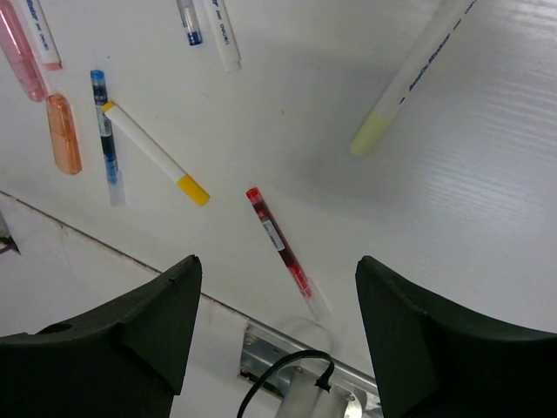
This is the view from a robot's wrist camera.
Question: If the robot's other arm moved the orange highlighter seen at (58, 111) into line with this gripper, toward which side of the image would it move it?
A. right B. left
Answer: A

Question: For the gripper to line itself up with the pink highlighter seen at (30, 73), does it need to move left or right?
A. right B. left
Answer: B

